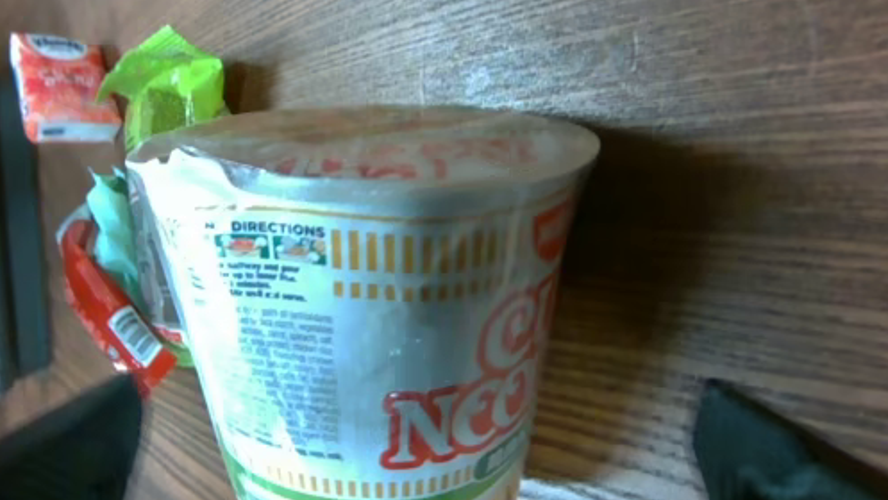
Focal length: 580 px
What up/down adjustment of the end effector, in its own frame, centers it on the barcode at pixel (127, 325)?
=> 11.5 cm down
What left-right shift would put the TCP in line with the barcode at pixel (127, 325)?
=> 15.1 cm to the left
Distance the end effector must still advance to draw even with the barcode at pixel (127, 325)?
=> about 17.0 cm
